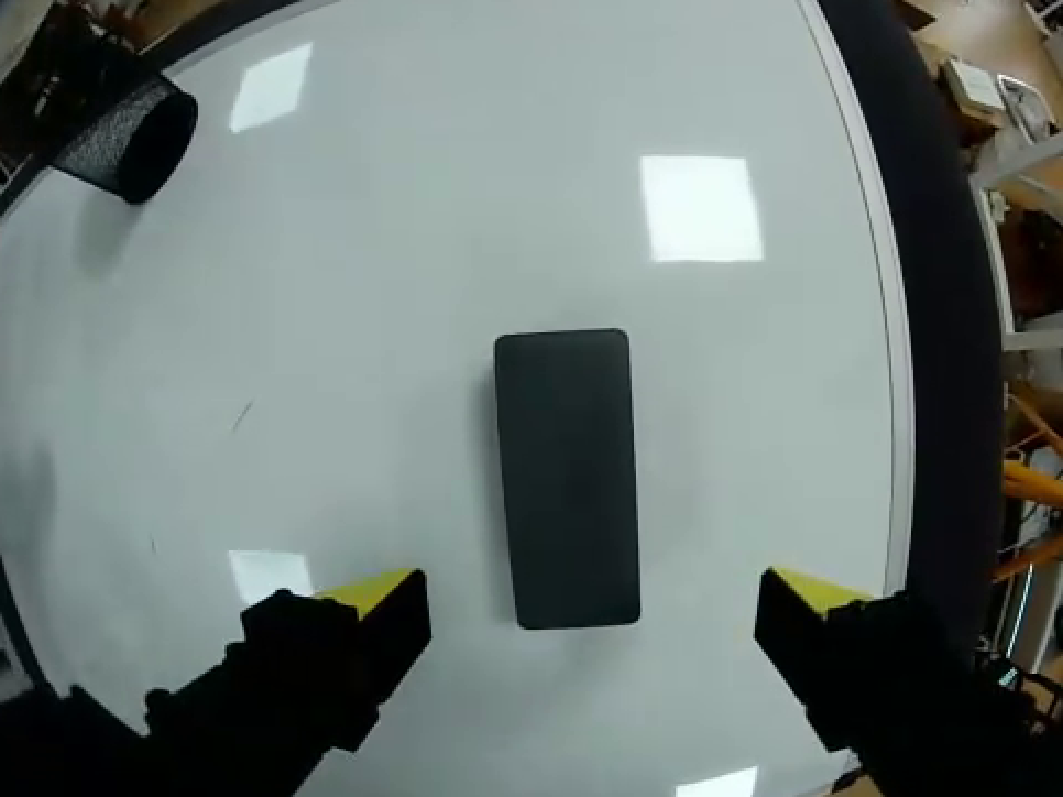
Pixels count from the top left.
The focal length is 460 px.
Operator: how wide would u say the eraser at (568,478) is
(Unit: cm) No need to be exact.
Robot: Close to 5 cm.
